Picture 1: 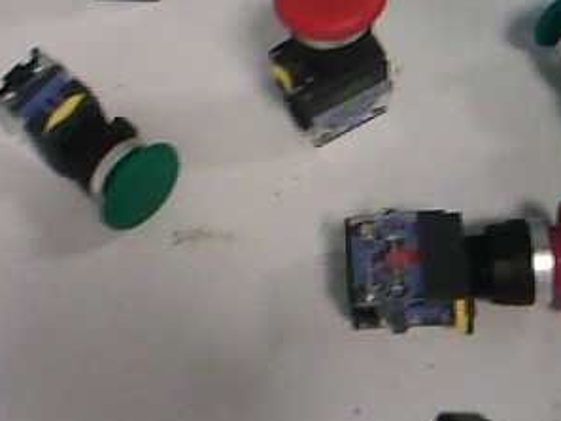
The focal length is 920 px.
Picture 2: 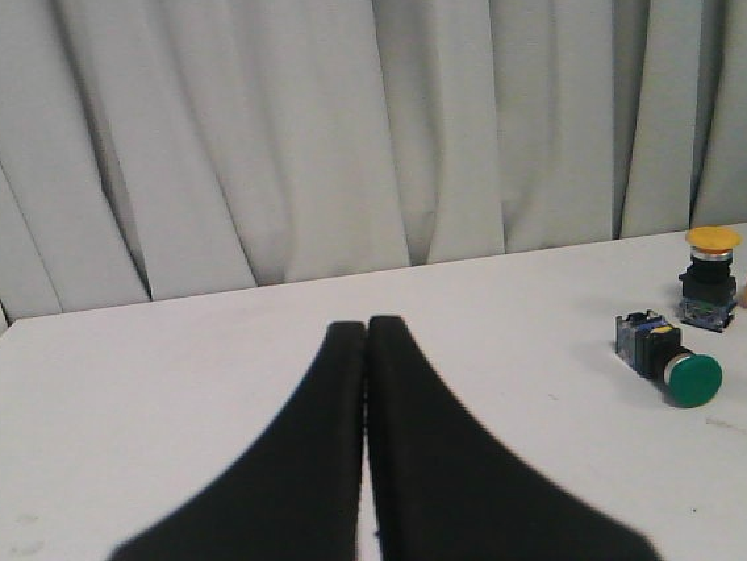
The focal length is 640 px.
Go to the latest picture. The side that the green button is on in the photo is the right.
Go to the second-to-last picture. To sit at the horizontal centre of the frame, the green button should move right.
